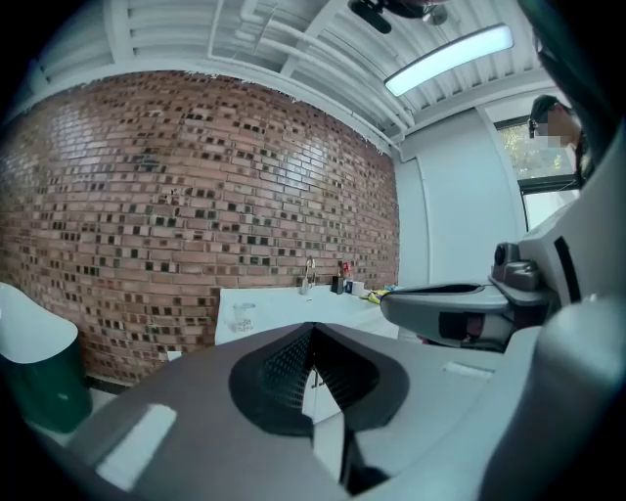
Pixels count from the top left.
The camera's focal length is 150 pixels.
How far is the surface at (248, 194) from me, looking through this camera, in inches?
Approximately 32 in.

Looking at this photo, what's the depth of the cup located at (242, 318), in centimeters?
41 cm.

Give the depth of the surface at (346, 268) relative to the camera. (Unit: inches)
Its depth is about 44 in.

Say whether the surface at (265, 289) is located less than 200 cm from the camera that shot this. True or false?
True.

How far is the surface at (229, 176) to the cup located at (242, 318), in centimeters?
Looks like 79 cm.

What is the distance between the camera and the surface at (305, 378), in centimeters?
9 cm, roughly.

